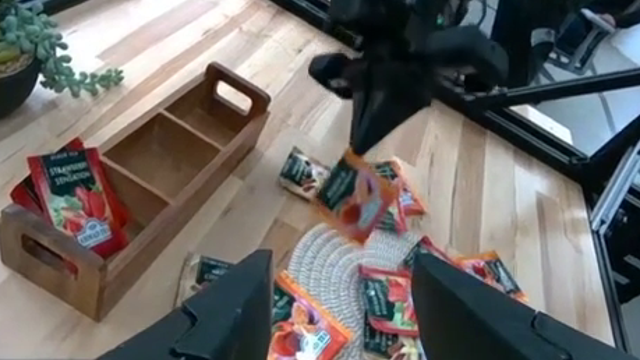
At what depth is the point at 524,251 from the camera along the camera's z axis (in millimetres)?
554

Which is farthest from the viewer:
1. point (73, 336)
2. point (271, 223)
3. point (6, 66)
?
point (271, 223)

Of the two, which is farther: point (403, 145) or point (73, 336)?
point (403, 145)

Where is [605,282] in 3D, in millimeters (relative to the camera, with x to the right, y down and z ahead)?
(369, 133, 581)

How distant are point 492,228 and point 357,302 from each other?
10.07 inches

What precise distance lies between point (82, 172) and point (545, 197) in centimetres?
61.4

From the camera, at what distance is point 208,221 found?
391mm

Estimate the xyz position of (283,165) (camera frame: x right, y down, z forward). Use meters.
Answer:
(-0.039, -0.015, 0.479)

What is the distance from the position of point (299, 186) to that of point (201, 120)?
0.119 meters

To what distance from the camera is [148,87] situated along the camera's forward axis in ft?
1.549

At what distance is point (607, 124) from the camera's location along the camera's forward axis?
127.77 inches

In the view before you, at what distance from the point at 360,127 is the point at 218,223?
149 millimetres

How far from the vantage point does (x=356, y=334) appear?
365mm

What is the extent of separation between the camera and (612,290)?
0.574 metres

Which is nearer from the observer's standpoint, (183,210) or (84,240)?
(84,240)

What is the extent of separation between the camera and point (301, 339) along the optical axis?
338 millimetres

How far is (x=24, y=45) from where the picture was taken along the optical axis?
340mm

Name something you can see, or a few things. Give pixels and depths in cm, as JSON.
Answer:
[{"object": "round woven mat", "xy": [342, 307], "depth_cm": 37.6}]
